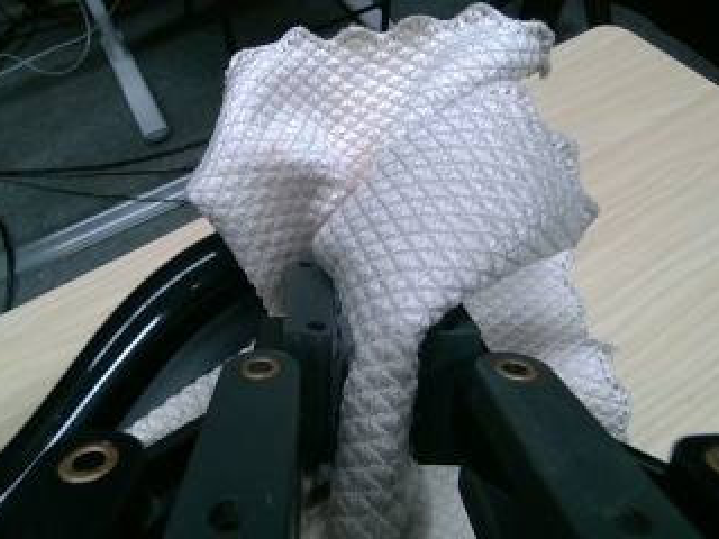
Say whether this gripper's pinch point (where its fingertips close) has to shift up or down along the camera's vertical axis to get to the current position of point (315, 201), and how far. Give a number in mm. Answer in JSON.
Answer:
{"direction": "up", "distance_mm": 23}

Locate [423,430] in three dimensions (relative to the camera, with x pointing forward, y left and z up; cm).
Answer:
(8.4, -1.1, -2.7)

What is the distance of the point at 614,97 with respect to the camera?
0.460 m

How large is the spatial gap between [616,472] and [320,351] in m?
0.044

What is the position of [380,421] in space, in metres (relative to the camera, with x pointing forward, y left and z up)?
(0.084, -0.003, -0.026)

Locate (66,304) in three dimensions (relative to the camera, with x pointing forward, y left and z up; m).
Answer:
(0.356, 0.225, -0.027)

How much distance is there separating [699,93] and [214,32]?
4.760 ft

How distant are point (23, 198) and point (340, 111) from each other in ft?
4.613

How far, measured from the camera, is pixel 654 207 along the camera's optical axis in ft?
1.308

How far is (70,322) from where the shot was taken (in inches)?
13.72

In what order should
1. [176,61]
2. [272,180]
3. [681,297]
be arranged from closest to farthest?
[272,180] < [681,297] < [176,61]

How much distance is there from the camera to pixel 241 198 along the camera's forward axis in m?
0.106

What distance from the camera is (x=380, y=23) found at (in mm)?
1375

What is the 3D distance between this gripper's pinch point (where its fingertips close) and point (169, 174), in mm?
1257

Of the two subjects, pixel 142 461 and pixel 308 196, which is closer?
pixel 142 461

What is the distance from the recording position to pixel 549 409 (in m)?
0.066

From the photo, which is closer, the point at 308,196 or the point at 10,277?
the point at 308,196

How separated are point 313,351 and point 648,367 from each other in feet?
1.064

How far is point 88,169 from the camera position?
4.093ft

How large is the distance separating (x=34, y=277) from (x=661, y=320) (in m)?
1.215

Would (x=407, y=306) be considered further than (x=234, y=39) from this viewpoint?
No

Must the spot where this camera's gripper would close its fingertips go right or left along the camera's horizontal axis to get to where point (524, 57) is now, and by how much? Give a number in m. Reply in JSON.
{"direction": "right", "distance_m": 0.036}

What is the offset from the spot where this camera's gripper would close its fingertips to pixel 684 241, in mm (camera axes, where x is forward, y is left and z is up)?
(269, -242, 29)

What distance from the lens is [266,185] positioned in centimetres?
10.5

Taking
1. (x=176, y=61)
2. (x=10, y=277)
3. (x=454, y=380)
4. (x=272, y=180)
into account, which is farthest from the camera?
(x=176, y=61)

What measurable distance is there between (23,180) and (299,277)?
1457 millimetres

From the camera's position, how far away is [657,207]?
1.308 ft
